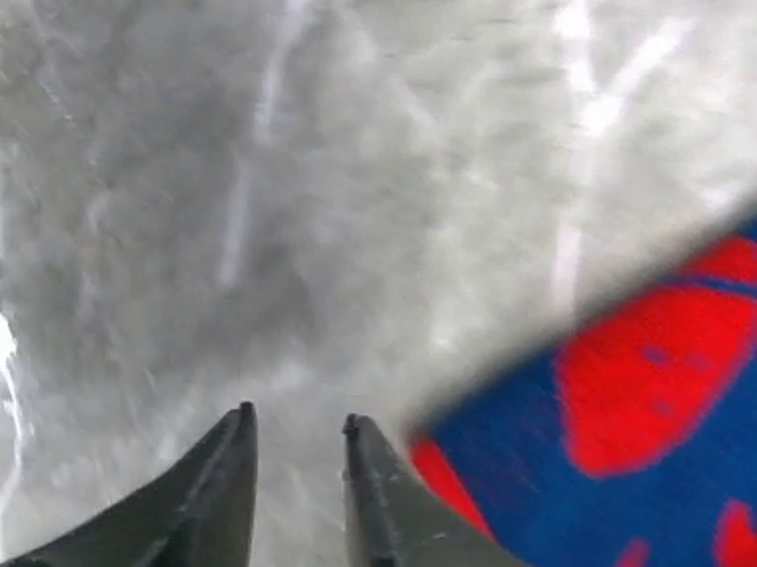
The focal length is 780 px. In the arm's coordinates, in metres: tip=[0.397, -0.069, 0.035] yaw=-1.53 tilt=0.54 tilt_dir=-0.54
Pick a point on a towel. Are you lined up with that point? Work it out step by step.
Towel: at (734, 394)
Where the gripper would land: (271, 375)
Offset right in the image ≈ 0.125 m
Offset up in the image ≈ -0.023 m
Image right, in the arm's axes = (cos(yaw), sin(yaw)) = (cos(-1.53), sin(-1.53)) = (0.041, -0.999)
Image up, in the arm's axes = (-sin(yaw), cos(yaw)) = (0.999, 0.041)
Move = offset right · image right + offset up · image up = 0.125 · (0.041, -0.999) + (-0.023) · (0.999, 0.041) = (-0.018, -0.126) m
Target = tip + move = (0.397, -0.069) + (-0.018, -0.126) = (0.379, -0.195) m
Distance to move = √((-0.018)² + (-0.126)²) = 0.127 m
Lined up (within 0.02 m)? 0.127 ≥ 0.02, so no
